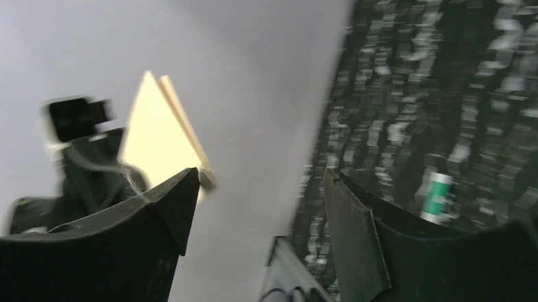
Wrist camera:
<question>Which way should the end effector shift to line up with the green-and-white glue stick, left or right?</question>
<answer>right</answer>
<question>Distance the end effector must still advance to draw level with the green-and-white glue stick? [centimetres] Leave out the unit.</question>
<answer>15</answer>
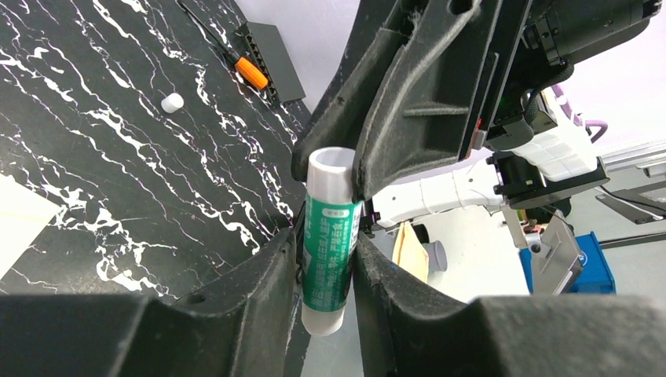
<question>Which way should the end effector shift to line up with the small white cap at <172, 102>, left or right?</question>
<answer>left</answer>
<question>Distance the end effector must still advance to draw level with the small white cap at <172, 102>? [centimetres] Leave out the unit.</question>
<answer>29</answer>
